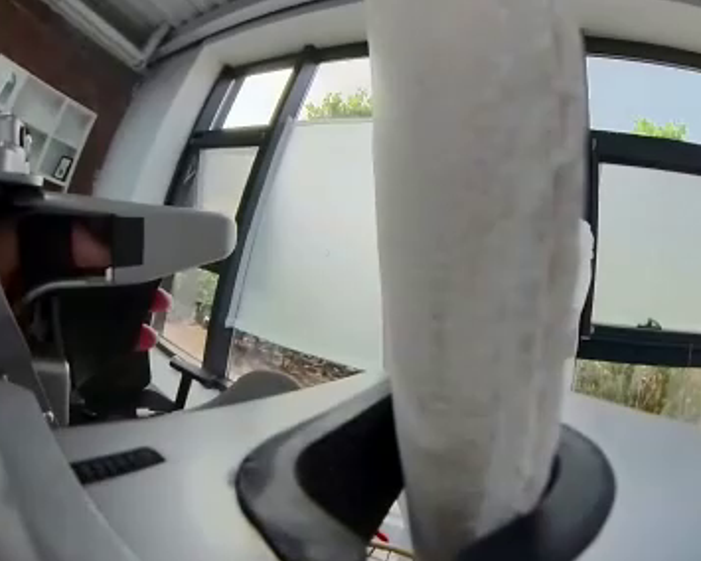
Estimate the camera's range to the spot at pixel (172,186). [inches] 82.0 in or so.
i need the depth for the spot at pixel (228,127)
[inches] The camera is 78.1 in from the spot at pixel (228,127).
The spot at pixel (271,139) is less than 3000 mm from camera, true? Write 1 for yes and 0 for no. 1
